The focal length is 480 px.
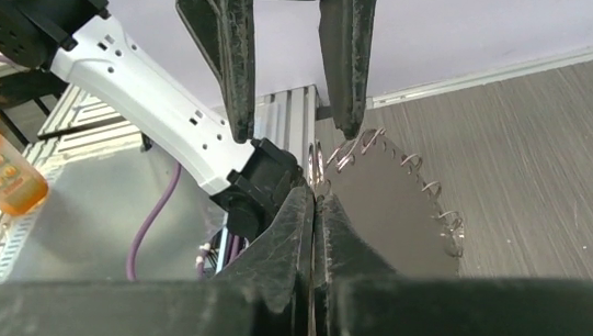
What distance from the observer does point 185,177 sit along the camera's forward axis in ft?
2.448

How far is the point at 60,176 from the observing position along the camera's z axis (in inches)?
33.47

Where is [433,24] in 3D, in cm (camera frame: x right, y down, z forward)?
(21.1, -22.0, 70.9)

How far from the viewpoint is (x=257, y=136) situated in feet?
2.489

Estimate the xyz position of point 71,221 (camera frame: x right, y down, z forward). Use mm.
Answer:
(-346, 81, 756)

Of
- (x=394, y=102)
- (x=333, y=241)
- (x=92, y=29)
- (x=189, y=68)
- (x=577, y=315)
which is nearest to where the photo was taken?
(x=577, y=315)

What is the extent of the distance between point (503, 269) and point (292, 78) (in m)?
0.460

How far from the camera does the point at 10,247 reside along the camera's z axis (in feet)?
2.480

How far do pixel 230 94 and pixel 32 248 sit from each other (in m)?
0.717

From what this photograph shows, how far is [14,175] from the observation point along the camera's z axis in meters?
0.756

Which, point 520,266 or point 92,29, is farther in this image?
point 520,266

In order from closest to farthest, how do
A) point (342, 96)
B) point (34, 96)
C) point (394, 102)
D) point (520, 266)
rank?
point (342, 96), point (520, 266), point (394, 102), point (34, 96)

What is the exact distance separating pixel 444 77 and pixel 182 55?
43.2 cm

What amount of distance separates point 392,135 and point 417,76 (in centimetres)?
17.1

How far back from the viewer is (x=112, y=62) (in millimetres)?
439

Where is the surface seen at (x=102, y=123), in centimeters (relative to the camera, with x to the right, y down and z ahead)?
(-37.2, -8.7, 93.1)

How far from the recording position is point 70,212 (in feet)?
2.533

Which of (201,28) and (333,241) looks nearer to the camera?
(333,241)

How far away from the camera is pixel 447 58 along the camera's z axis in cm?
75.2

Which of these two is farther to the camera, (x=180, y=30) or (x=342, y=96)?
(x=180, y=30)

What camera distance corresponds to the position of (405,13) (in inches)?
27.50

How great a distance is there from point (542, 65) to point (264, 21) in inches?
16.66

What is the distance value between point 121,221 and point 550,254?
57.5 cm
